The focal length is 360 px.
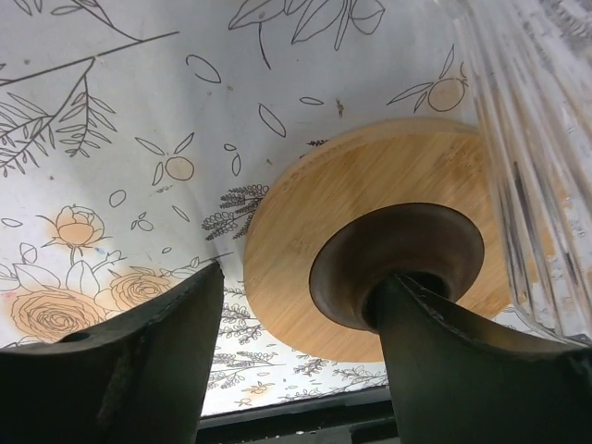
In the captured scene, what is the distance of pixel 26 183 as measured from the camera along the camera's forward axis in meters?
0.119

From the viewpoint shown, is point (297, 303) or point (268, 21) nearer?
point (268, 21)

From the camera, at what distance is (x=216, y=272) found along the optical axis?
13.9 centimetres

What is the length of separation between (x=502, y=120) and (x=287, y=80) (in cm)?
6.9

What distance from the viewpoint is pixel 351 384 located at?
0.717ft

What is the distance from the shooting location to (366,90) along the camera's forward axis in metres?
0.111

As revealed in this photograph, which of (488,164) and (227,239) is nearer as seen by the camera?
(488,164)

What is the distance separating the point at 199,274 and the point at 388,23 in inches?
3.94

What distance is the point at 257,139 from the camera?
0.117m

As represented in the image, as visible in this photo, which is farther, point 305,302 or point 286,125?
point 305,302

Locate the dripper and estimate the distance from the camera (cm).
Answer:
(381, 248), 13.1 cm

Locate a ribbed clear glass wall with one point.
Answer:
[536,139]

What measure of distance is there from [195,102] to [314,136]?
0.126 feet

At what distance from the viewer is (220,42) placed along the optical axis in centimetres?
9.9

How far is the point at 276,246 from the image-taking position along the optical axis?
13.3 centimetres

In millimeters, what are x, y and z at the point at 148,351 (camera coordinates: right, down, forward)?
(-33, 27, 78)

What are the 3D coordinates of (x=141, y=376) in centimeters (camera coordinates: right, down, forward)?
(-3.3, 3.1, 7.4)

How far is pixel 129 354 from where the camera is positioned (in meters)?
0.069

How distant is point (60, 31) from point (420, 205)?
11.8 cm
